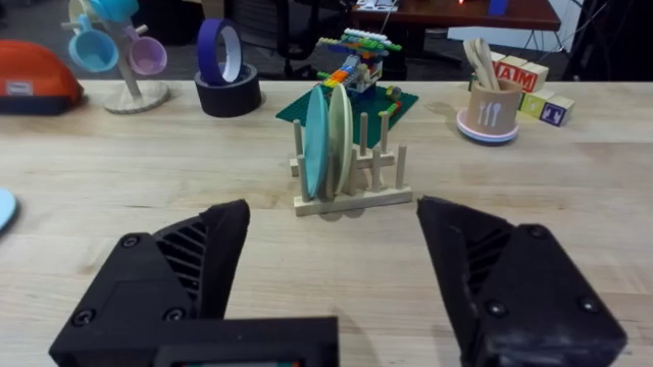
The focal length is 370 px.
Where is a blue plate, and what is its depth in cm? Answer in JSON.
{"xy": [316, 141], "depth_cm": 35.8}
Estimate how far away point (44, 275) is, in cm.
34.5
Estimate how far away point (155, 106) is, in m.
0.58
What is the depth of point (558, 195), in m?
0.41
